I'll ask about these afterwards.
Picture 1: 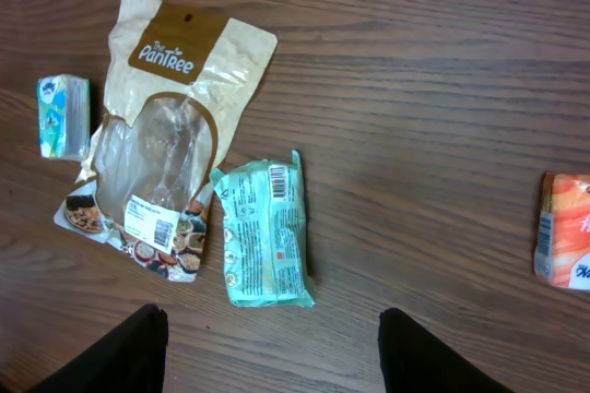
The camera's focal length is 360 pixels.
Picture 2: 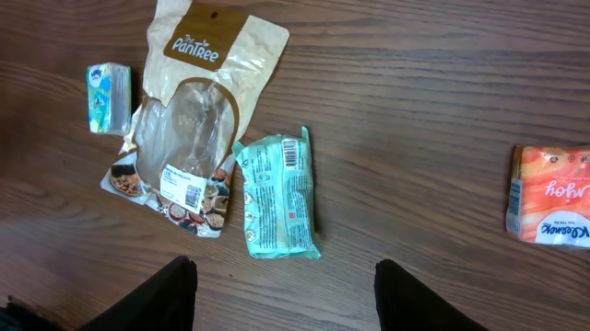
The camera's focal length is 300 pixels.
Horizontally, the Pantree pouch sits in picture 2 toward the left.
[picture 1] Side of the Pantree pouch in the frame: left.
